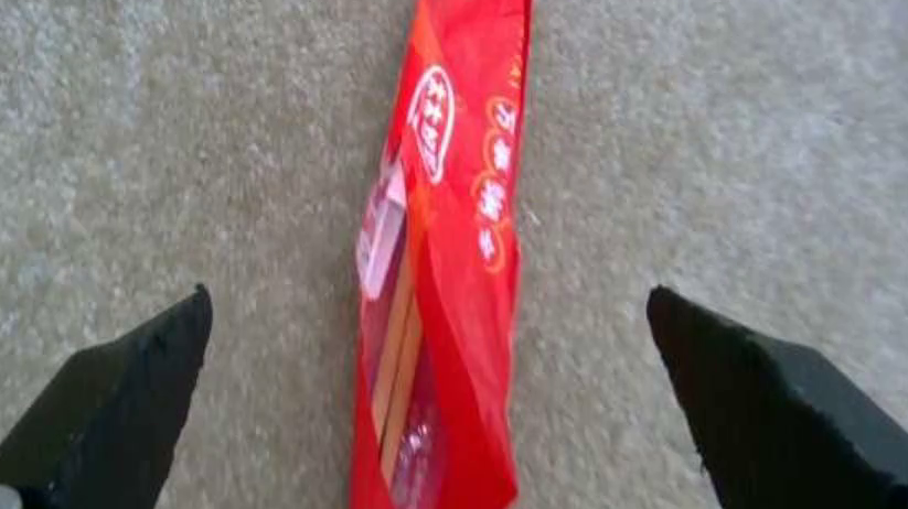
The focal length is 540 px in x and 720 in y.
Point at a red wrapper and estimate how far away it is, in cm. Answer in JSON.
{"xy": [445, 279], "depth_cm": 16.3}
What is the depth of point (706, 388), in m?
0.104
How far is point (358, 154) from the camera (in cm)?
21.6
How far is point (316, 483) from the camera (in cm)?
17.9
